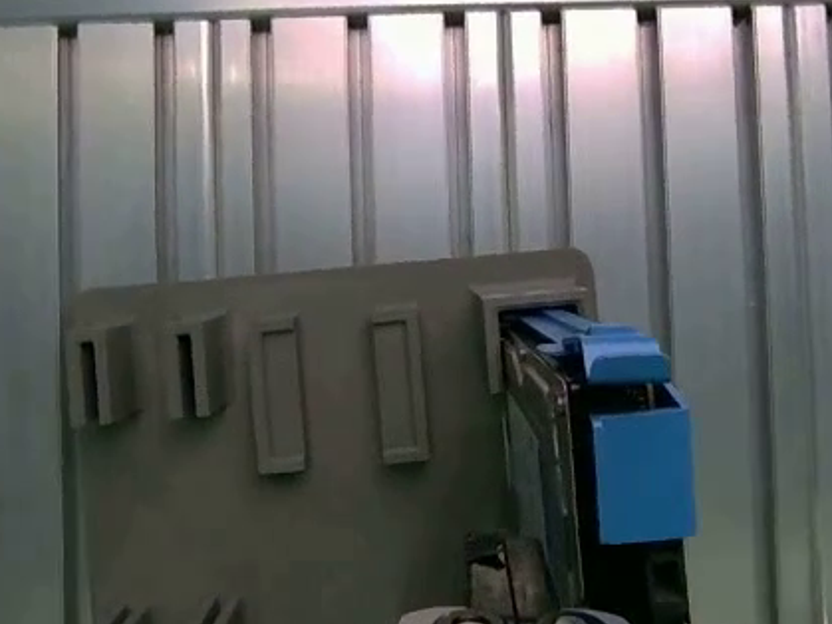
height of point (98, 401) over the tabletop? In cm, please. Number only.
2.8
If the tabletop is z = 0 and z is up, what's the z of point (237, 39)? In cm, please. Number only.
0.0
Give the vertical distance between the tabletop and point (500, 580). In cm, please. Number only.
17.3
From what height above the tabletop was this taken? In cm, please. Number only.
31.7
